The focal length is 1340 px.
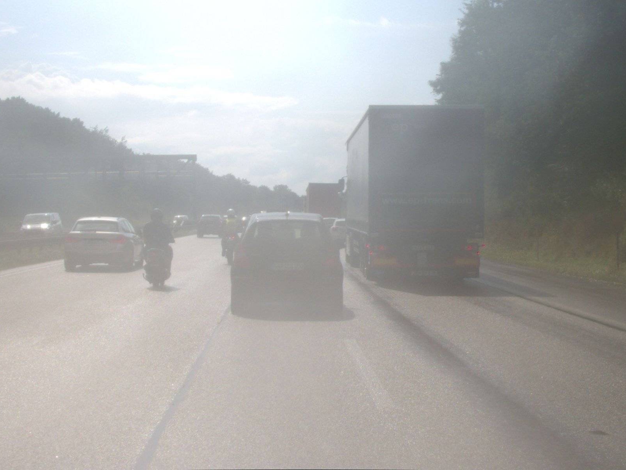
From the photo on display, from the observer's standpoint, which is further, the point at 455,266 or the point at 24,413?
the point at 455,266

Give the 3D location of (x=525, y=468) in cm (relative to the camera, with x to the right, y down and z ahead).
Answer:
(129, 141, 817)

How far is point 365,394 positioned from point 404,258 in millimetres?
18087

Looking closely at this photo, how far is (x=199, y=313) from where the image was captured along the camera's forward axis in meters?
20.5

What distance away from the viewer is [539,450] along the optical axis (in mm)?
8843

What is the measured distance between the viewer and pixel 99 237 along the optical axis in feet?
117

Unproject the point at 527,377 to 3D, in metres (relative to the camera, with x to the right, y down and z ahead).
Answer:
(2.06, 1.36, 12.90)

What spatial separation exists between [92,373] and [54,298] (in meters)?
11.9

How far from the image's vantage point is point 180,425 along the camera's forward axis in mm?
9730

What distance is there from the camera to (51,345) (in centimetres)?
1559

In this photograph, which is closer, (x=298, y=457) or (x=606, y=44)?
(x=298, y=457)

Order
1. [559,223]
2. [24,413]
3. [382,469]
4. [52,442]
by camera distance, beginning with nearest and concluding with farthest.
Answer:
[382,469] < [52,442] < [24,413] < [559,223]

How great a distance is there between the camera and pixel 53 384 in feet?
39.1

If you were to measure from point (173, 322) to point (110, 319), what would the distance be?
1.06 meters

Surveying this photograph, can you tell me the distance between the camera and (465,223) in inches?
1157

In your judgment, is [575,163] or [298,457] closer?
[298,457]

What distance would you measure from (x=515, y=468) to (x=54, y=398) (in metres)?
4.36

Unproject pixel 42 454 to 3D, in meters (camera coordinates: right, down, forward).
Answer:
(-1.70, 1.37, 8.40)

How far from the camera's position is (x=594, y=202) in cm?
6063

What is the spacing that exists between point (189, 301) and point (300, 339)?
22.5ft

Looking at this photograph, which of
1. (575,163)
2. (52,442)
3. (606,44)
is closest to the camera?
(52,442)

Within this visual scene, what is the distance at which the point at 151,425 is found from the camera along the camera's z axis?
9726mm

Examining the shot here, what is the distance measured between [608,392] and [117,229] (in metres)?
25.3
